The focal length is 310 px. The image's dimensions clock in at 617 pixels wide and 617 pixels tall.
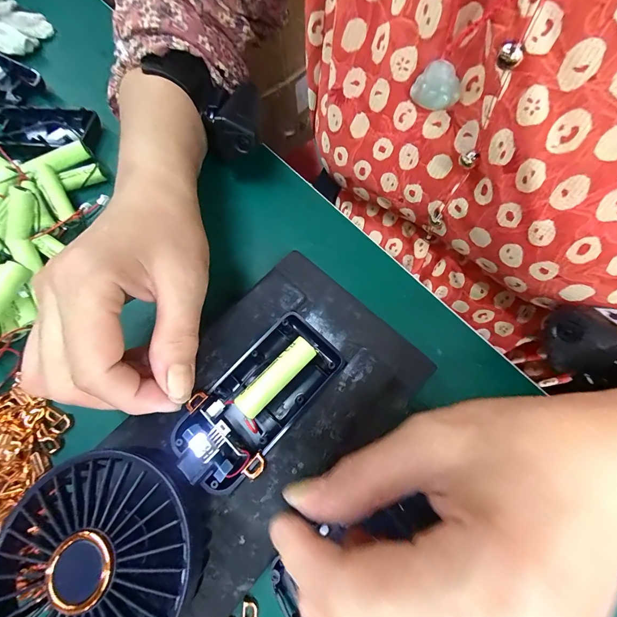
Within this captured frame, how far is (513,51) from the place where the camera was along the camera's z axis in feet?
0.43

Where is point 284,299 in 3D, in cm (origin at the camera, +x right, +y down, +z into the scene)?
(-1.5, -0.6, 19.0)

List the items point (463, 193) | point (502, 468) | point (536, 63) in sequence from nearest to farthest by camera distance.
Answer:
1. point (502, 468)
2. point (536, 63)
3. point (463, 193)

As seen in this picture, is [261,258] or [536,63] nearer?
[536,63]

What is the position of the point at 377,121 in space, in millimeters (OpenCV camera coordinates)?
(43, -116, 194)

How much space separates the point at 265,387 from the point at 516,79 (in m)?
0.18

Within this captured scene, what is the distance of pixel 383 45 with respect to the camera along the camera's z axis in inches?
6.78

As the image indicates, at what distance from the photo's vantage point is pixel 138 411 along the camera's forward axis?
0.14 m

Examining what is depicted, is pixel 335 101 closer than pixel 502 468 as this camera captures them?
No

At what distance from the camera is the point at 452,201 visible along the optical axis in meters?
0.19

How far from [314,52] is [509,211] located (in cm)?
16.1

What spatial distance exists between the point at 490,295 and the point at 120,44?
0.32 meters

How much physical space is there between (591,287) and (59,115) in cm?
43.5

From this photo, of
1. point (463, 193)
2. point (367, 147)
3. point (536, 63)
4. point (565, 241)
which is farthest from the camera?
point (367, 147)

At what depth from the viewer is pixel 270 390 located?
166 millimetres

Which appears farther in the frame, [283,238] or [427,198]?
[283,238]

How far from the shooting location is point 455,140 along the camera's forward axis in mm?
177

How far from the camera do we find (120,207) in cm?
16.5

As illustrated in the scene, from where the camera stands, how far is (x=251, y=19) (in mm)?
260

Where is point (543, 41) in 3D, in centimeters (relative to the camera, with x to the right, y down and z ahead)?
(9.7, -11.1, 12.9)

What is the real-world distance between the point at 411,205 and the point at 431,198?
0.02 m

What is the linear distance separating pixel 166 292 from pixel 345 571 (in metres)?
0.13

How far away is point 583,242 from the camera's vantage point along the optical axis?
0.15 m
